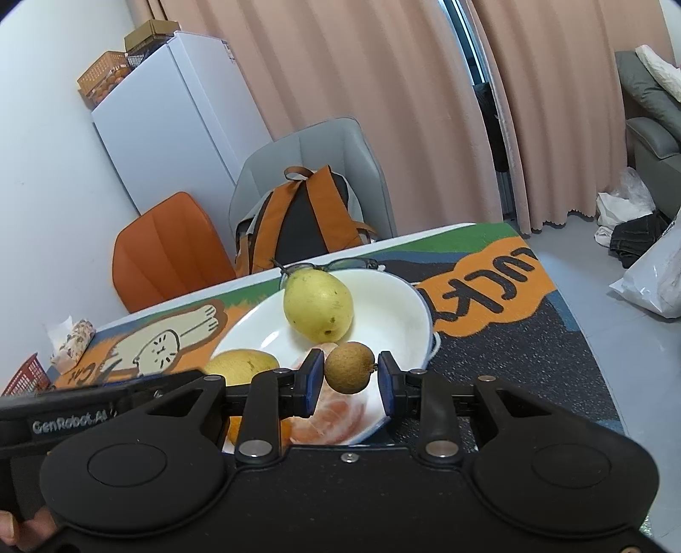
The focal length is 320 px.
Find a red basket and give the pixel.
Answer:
[26,377]

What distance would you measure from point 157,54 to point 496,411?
4.215ft

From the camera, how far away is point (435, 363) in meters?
0.236

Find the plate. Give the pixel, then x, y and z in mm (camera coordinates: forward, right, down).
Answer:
(396, 315), at (259, 39, 29)

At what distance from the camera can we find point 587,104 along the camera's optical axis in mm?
1029

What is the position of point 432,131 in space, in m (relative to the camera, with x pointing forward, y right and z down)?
(1.271, 0.367, -0.667)

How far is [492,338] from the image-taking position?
0.232m

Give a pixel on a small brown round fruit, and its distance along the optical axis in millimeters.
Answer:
[349,368], 135 millimeters

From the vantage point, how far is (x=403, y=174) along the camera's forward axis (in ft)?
4.614

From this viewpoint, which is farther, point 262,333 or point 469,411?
point 262,333

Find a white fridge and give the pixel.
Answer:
(170, 123)

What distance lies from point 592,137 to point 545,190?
0.414 meters

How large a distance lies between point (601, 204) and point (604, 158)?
253 mm

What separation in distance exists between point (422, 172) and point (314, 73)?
67.8 centimetres

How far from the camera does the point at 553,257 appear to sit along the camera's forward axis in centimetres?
128.7

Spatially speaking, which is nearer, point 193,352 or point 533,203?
point 193,352

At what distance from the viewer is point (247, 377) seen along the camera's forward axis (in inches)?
8.34

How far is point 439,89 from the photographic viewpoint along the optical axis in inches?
46.08

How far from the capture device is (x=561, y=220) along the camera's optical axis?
1402mm

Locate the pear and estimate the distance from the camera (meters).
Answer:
(318,305), 0.262 meters

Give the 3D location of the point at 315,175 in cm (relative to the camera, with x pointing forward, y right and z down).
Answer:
(70.3, -8.0, -24.2)

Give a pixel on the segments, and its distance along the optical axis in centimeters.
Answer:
[336, 419], 18.7 centimeters

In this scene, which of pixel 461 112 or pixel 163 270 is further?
pixel 461 112
